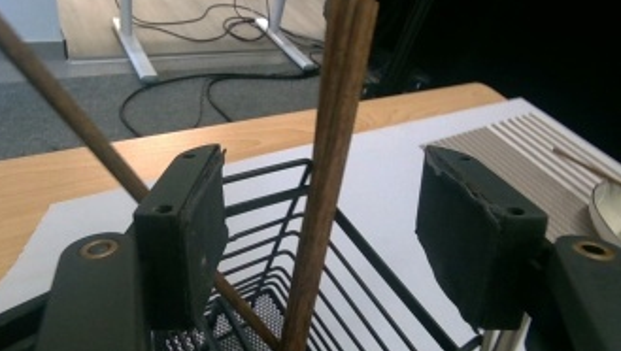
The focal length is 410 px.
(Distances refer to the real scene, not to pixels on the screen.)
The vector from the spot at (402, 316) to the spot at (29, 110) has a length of 5 feet.
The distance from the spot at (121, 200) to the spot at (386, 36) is 6 feet.
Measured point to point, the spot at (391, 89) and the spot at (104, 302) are 6 feet apart.
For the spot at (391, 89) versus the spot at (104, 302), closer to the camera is the spot at (104, 302).
